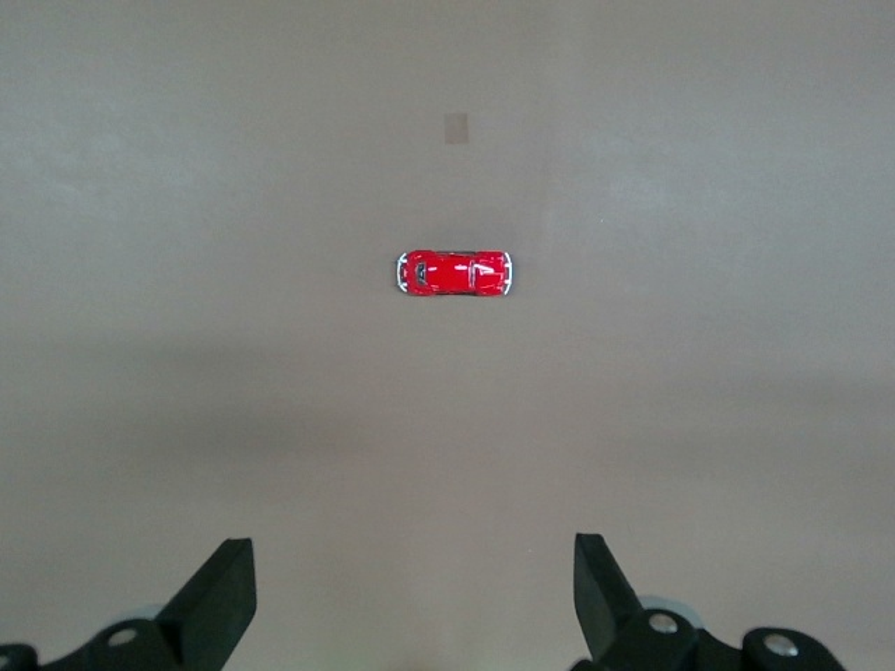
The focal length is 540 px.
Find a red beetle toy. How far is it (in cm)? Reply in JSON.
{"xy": [455, 273], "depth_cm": 53.9}
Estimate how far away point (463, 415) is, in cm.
59.6
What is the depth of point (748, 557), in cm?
64.2
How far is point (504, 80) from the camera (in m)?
0.537
